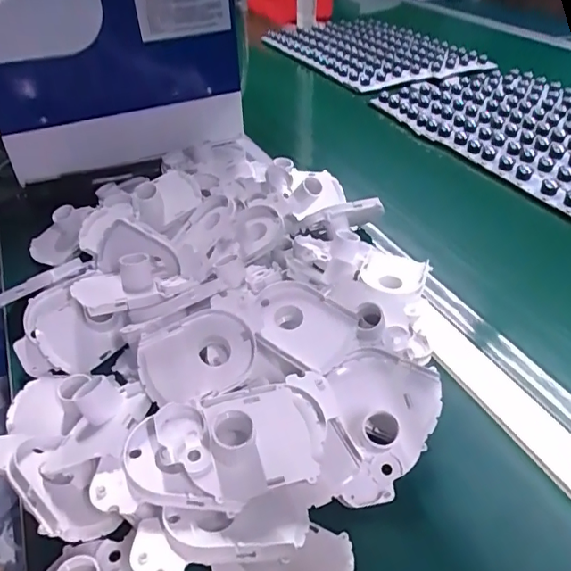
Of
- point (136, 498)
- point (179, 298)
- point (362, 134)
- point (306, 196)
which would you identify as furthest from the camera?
point (362, 134)

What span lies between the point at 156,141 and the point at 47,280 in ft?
1.02

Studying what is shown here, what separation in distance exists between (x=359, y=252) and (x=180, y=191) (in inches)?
9.07

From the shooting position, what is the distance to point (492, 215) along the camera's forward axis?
2.250ft

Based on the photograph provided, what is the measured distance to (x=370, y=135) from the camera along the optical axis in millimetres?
927

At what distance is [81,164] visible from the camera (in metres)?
0.72

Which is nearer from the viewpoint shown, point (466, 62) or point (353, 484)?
point (353, 484)

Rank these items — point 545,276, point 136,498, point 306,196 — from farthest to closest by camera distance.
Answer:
1. point 545,276
2. point 306,196
3. point 136,498

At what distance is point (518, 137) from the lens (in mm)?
748

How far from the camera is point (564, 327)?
66.3cm

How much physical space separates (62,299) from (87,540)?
0.731 ft

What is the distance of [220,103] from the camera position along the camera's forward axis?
2.252 ft

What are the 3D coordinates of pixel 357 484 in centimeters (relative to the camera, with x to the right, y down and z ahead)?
(5.0, 13.8, 35.1)

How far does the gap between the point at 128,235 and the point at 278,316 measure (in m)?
0.17

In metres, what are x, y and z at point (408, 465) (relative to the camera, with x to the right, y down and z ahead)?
(0.088, 0.129, 0.362)

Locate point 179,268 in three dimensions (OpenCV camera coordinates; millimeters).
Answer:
(-97, -15, 465)

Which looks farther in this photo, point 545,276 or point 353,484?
point 545,276

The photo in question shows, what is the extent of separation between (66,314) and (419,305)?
32.3 centimetres

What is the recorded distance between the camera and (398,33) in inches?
45.43

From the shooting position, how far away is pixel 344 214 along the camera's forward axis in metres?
0.56

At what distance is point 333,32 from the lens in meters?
1.19

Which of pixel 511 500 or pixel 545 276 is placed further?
pixel 545 276

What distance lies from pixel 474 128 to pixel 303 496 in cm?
64.3
